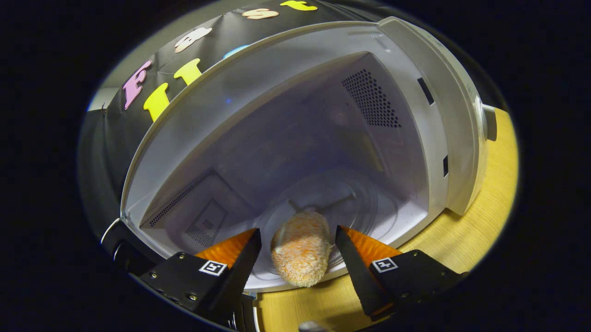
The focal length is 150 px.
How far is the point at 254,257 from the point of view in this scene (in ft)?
0.37

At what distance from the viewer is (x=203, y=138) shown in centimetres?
6.1

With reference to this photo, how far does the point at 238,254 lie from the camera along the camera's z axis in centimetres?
8.8

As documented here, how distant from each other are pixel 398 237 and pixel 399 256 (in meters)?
0.07

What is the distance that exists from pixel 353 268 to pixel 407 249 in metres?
0.11

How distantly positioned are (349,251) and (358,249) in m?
0.01

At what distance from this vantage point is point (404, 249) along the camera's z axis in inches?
4.74

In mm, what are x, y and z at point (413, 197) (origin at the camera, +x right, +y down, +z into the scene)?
(134, 37, 129)

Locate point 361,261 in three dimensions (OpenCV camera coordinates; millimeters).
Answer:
(44, 71, 75)

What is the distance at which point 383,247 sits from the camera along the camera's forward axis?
86 millimetres

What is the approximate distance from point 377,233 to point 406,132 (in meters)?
0.13

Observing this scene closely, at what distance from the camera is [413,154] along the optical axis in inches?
3.88

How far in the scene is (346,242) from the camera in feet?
0.36

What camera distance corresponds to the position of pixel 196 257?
2.57 inches

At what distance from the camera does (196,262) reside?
5.9 centimetres

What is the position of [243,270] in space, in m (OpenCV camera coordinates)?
(-0.039, 0.084, 0.079)

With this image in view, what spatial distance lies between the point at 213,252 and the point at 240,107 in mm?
114

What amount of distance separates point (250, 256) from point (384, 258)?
10.6 cm
